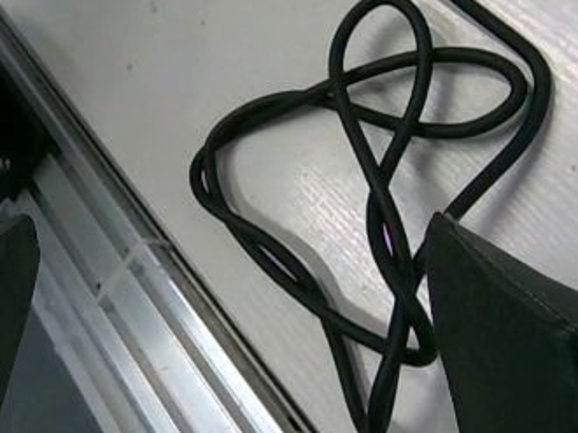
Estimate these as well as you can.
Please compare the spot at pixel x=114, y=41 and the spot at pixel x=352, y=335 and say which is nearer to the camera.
spot at pixel x=352, y=335
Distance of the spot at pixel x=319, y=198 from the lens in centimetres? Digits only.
33.3
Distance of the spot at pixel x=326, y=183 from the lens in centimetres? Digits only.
33.2
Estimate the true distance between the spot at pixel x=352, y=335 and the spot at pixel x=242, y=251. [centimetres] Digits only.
8.3
